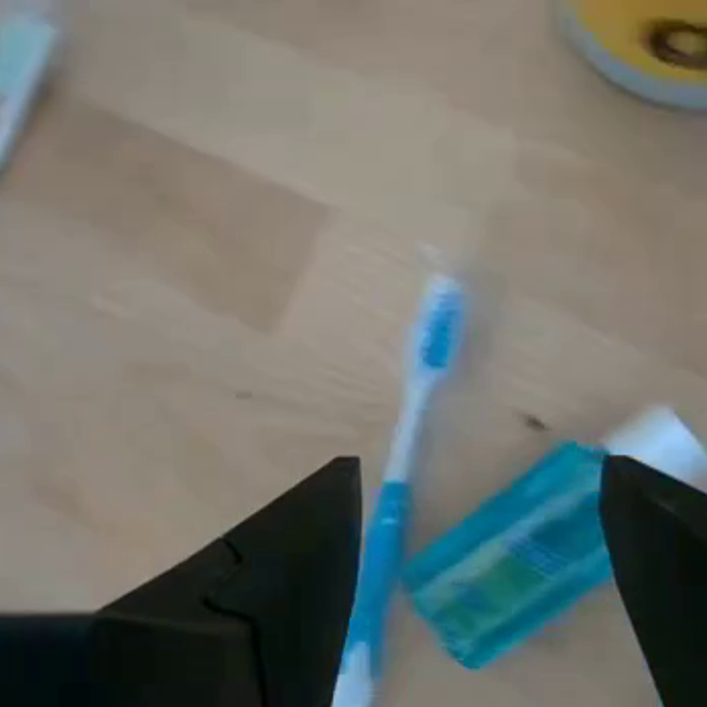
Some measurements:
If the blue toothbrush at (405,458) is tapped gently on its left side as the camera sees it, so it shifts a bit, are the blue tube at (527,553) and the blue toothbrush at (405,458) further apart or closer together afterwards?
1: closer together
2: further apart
1
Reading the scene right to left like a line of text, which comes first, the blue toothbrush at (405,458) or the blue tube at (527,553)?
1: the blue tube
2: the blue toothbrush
1
